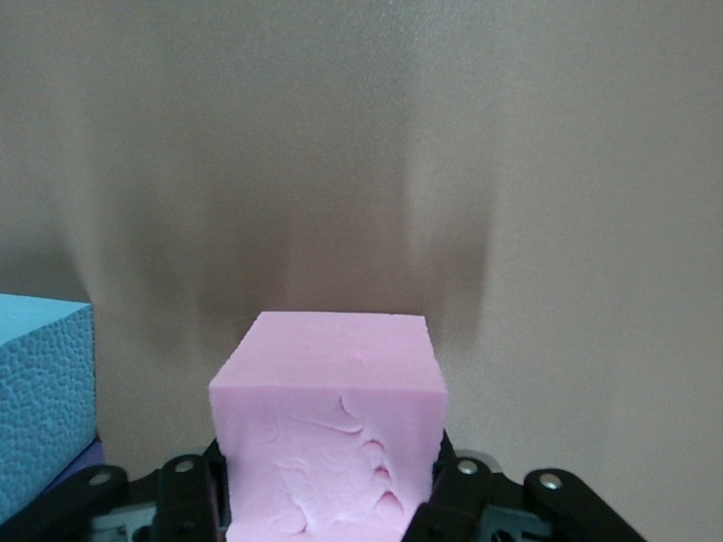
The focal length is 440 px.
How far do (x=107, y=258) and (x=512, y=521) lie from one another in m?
0.158

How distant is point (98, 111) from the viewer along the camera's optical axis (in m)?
0.151

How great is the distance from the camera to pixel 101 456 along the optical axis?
0.589 ft

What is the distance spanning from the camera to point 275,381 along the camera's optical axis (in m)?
0.111

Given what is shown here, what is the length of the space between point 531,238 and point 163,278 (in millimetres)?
139

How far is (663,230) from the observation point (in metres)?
0.164

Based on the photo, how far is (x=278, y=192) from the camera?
6.24 inches

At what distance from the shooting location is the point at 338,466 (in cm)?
11.6

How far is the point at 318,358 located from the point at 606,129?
0.129 m

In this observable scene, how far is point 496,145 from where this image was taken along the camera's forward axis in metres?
0.156

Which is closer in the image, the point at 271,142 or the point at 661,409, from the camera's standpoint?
the point at 271,142

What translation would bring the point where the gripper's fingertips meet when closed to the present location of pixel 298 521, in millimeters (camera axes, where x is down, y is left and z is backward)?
(6, 8, 43)

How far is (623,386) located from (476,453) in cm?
6.6

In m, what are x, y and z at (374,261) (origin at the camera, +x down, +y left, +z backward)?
(-0.005, -0.004, -0.165)

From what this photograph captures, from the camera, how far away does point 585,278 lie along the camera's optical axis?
6.60 inches

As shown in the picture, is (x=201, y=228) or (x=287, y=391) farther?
(x=201, y=228)

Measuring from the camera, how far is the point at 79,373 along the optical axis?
0.163 m

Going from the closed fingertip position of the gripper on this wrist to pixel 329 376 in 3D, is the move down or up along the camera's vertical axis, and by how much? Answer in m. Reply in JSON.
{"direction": "up", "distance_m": 0.036}

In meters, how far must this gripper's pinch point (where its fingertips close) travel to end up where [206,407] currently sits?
0.056

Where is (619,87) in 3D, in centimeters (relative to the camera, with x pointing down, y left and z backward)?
(-6.6, -9.0, -15.3)

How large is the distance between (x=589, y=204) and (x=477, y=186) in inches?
1.68

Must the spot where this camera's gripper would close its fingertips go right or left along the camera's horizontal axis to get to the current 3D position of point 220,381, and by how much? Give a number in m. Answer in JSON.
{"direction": "left", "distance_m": 0.026}

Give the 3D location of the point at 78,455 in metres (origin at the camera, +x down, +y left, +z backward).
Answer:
(0.070, 0.112, -0.170)

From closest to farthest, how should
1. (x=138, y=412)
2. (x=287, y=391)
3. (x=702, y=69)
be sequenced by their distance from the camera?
(x=287, y=391), (x=702, y=69), (x=138, y=412)

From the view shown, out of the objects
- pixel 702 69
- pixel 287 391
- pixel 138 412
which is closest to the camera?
pixel 287 391

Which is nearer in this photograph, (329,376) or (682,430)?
(329,376)

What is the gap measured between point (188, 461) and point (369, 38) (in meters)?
0.142
